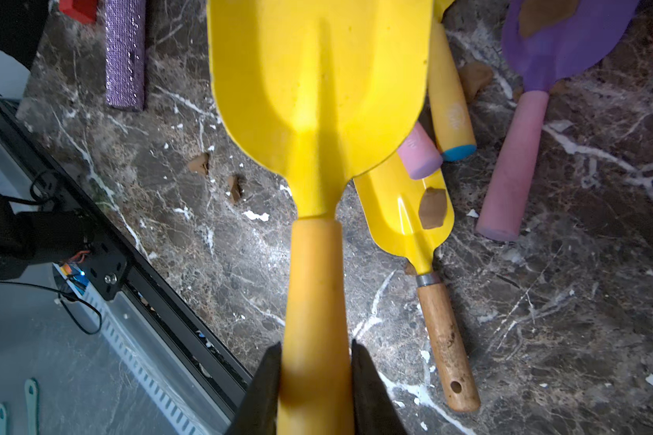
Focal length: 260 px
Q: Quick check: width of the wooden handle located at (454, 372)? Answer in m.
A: 0.022m.
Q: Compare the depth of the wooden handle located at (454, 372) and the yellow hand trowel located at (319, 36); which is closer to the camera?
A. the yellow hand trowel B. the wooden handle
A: A
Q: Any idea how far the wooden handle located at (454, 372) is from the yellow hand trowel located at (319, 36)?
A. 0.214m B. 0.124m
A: A
